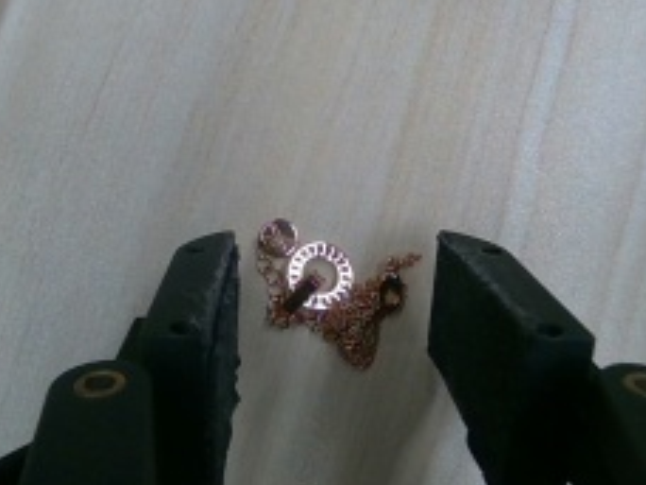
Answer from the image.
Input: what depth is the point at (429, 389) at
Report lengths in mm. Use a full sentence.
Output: The camera is separated from the point at (429, 389) by 116 mm.
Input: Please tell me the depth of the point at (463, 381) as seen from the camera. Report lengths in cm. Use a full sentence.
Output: From where the picture was taken, the point at (463, 381) is about 8.7 cm away.
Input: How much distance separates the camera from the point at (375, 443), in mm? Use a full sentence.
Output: The point at (375, 443) is at a depth of 114 mm.
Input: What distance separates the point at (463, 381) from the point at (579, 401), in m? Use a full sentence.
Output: Taking depth into account, the point at (463, 381) and the point at (579, 401) are 0.018 m apart.
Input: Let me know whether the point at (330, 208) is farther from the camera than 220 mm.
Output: no
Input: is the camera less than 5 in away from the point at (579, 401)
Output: yes
